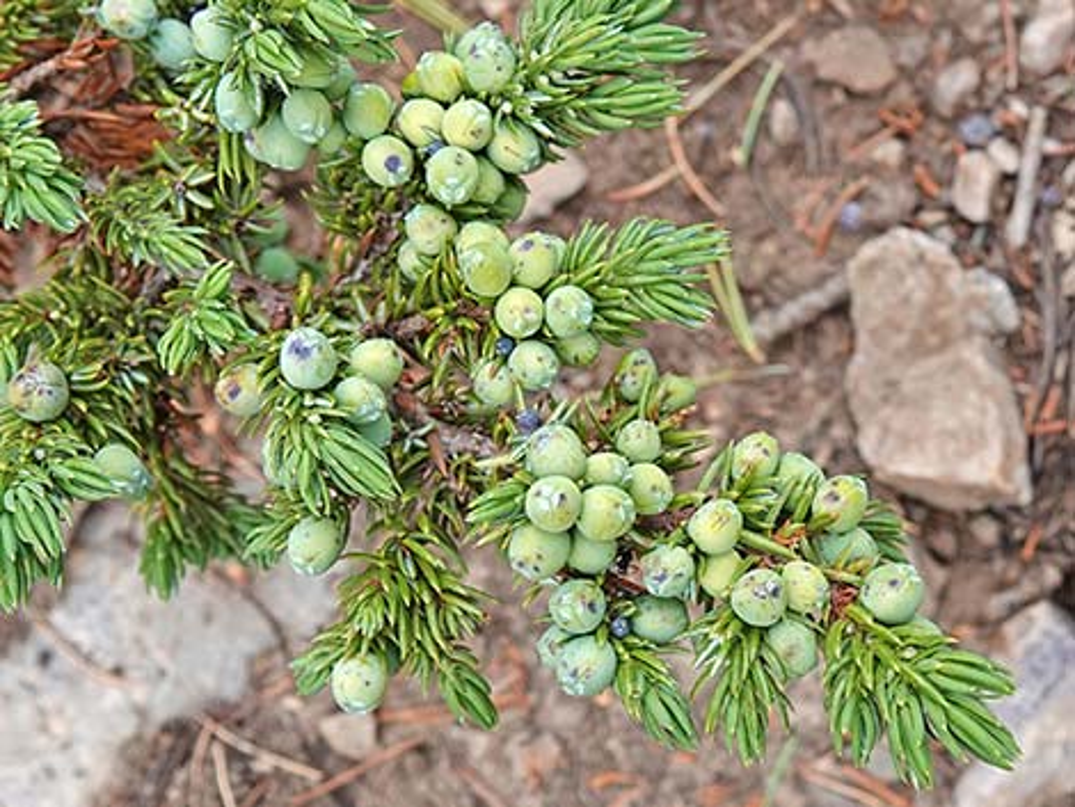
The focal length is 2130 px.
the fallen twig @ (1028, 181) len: 0.9 inches
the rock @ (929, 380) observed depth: 13.6 inches
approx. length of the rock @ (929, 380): 1.8 inches
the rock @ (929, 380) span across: 1.0 inches
